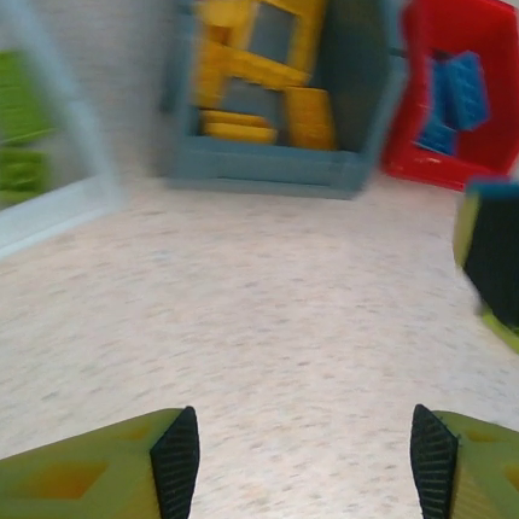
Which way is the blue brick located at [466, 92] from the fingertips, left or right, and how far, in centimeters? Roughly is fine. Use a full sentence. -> In the left-right direction, the blue brick located at [466, 92] is displaced from the claw by 15 cm right.
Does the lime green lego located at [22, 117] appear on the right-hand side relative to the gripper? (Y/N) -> N
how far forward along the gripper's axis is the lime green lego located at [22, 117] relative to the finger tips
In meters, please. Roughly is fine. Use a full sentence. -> Along the tool axis, the lime green lego located at [22, 117] sits beyond the tool tip by 0.26 m.
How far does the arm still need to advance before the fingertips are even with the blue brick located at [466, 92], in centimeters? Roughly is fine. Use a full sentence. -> Only counting the approach direction, the blue brick located at [466, 92] is forward of the fingertip plane by 40 cm.
